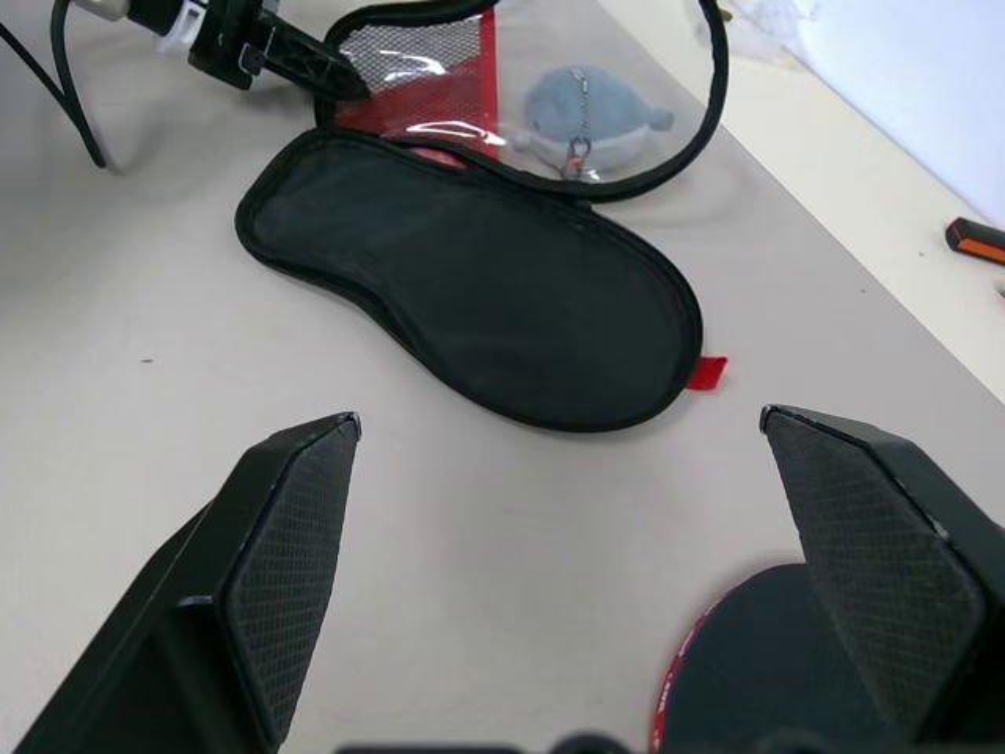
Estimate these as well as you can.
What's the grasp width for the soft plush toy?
It's about 83 mm across.
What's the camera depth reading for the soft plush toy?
395 mm or so.
